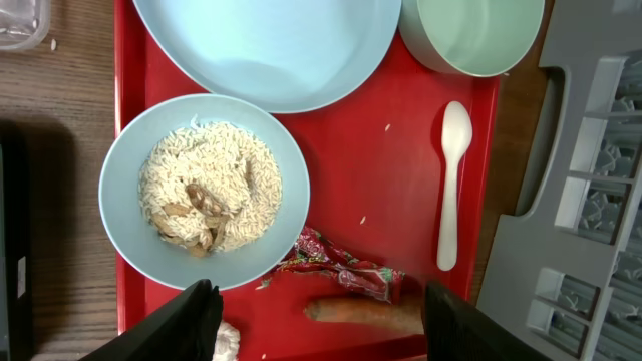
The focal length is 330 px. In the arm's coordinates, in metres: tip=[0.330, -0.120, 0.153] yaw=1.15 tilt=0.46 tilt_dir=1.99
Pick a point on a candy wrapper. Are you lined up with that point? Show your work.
Candy wrapper: at (315, 256)
Where the gripper would land: (255, 205)
Offset right in the image ≈ 0.049 m
Offset up in the image ≈ -0.047 m
Image right, in the arm's axes = (cos(yaw), sin(yaw)) = (cos(1.15), sin(1.15)) = (0.408, 0.913)
Image up, in the arm's axes = (-sin(yaw), cos(yaw)) = (-0.913, 0.408)
Move = offset right × image right + offset up × image up = 0.049 × (0.408, 0.913) + (-0.047) × (-0.913, 0.408) = (0.063, 0.026) m
Goal = tip + move = (0.330, -0.120) + (0.063, 0.026) = (0.393, -0.094) m
Length of the move = √(0.063² + 0.026²) = 0.068 m
Lined up (within 0.02 m)? 0.068 ≥ 0.02, so no
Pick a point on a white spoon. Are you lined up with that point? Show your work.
White spoon: at (457, 126)
Where the gripper would land: (255, 205)
Offset right in the image ≈ 0.182 m
Offset up in the image ≈ 0.062 m
Image right, in the arm's axes = (cos(yaw), sin(yaw)) = (cos(1.15), sin(1.15)) = (0.408, 0.913)
Image up, in the arm's axes = (-sin(yaw), cos(yaw)) = (-0.913, 0.408)
Move = offset right × image right + offset up × image up = 0.182 × (0.408, 0.913) + 0.062 × (-0.913, 0.408) = (0.018, 0.191) m
Goal = tip + move = (0.330, -0.120) + (0.018, 0.191) = (0.348, 0.071) m
Length of the move = √(0.018² + 0.191²) = 0.192 m
Lined up (within 0.02 m)? 0.192 ≥ 0.02, so no
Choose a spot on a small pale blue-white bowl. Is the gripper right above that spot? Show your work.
Small pale blue-white bowl: at (164, 262)
Where the gripper would land: (255, 205)
Offset right in the image ≈ -0.060 m
Offset up in the image ≈ -0.031 m
Image right, in the arm's axes = (cos(yaw), sin(yaw)) = (cos(1.15), sin(1.15)) = (0.408, 0.913)
Image up, in the arm's axes = (-sin(yaw), cos(yaw)) = (-0.913, 0.408)
Move = offset right × image right + offset up × image up = -0.060 × (0.408, 0.913) + (-0.031) × (-0.913, 0.408) = (0.004, -0.067) m
Goal = tip + move = (0.330, -0.120) + (0.004, -0.067) = (0.334, -0.187) m
Length of the move = √(0.004² + (-0.067)²) = 0.067 m
Lined up (within 0.02 m)? 0.067 ≥ 0.02, so no
